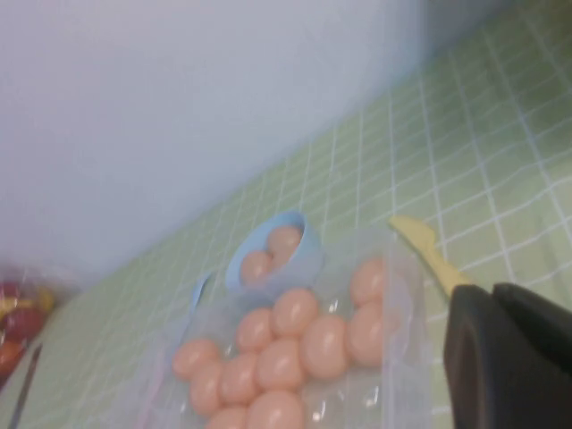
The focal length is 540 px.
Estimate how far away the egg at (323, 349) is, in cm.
43.7
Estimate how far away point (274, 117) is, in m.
0.830
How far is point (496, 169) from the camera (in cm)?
48.7
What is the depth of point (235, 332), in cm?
56.9
